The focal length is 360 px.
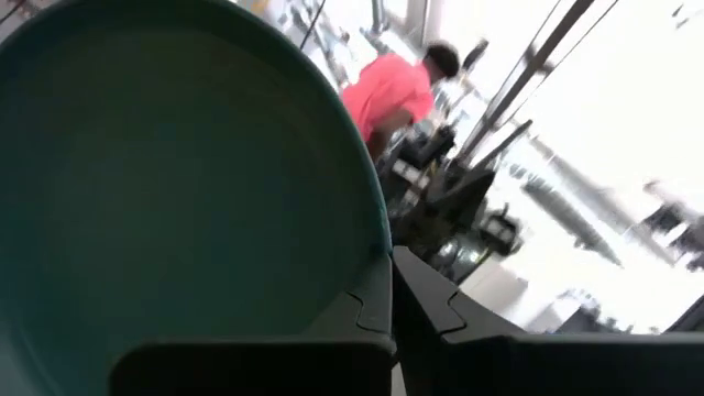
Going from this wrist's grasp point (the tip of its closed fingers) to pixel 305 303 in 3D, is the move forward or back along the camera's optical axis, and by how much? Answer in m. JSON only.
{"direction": "forward", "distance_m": 0.024}

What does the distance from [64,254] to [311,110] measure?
116 millimetres

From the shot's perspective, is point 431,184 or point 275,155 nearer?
point 275,155

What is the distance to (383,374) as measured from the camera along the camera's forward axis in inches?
1.42

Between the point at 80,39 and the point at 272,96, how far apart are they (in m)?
0.072

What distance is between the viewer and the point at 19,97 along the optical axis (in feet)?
0.418

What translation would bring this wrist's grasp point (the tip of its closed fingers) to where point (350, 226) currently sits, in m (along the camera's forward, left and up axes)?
(0.015, 0.012, 0.011)

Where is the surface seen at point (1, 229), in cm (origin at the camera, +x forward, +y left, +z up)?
(13.4, 13.4, -1.1)

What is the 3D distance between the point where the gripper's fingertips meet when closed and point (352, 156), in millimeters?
37

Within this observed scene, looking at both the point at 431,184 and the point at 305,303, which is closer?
the point at 305,303

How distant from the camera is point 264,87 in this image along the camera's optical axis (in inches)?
4.93

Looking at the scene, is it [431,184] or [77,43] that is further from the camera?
[431,184]

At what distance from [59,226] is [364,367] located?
158 mm

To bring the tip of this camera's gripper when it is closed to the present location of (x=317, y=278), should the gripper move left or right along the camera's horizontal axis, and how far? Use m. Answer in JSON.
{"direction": "left", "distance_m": 0.024}

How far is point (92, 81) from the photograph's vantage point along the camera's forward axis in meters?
0.131

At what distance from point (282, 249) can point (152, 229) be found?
0.178 feet

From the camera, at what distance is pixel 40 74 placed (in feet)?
0.417

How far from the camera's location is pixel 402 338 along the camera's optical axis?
8.5cm

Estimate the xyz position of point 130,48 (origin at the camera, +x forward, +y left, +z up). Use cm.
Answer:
(12.7, 8.1, 5.5)

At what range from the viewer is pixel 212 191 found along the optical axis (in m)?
0.139

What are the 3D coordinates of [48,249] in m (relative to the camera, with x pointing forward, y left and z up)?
(0.140, 0.122, -0.019)

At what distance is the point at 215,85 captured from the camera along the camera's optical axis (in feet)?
0.422

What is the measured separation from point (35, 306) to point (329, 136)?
13.4 cm

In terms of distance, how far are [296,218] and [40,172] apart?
10.1 cm

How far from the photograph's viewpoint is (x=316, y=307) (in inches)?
5.18
